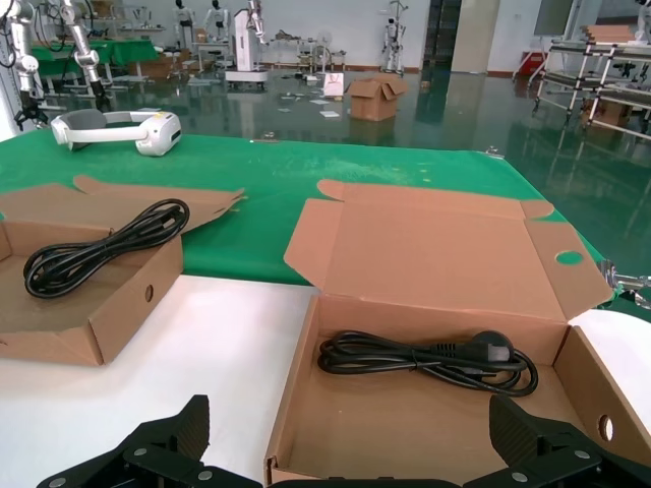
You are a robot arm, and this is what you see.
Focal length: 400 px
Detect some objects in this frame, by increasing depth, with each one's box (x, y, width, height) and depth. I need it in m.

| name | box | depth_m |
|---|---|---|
| open brown cardboard box | [0, 176, 242, 189] | 0.337 |
| coiled black power cable | [317, 331, 221, 65] | 0.348 |
| open brown cardboard box | [264, 181, 387, 303] | 0.427 |
| coiled black power cable | [23, 199, 167, 100] | 0.430 |
| white VR headset | [51, 109, 131, 48] | 0.828 |
| metal rack cart | [586, 45, 65, 95] | 3.527 |
| closed brown cardboard carton | [348, 73, 60, 48] | 3.720 |
| metal rack cart | [533, 41, 84, 82] | 3.745 |
| closed brown cardboard carton | [581, 100, 51, 28] | 3.793 |
| white paper bag | [323, 73, 21, 24] | 4.736 |
| red box | [519, 52, 25, 24] | 5.800 |
| closed brown cardboard carton | [195, 27, 13, 16] | 6.488 |

